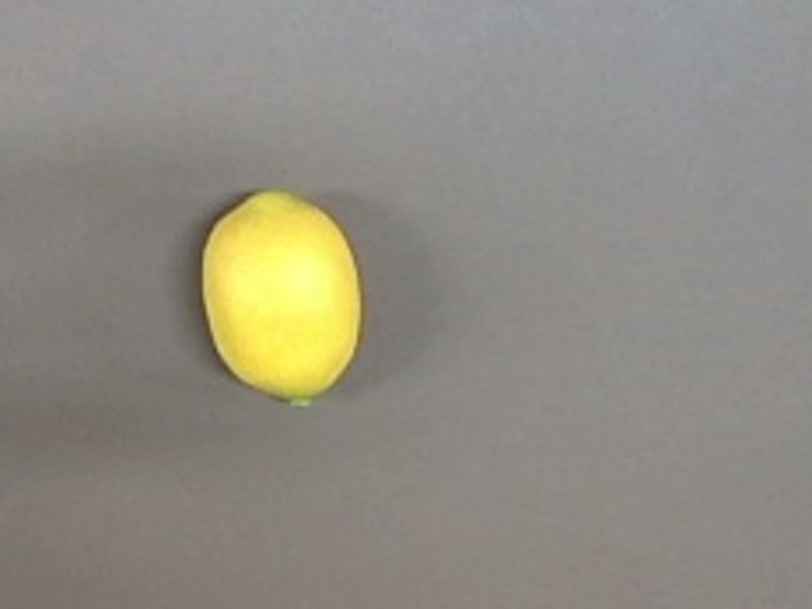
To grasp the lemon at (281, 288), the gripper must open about 6.2 centimeters.
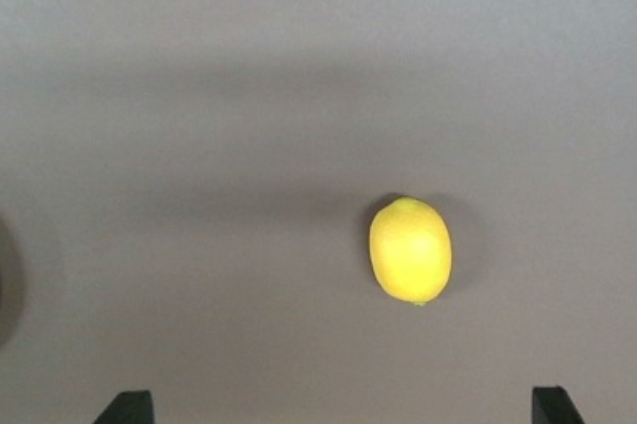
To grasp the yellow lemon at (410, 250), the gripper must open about 6.0 centimeters.
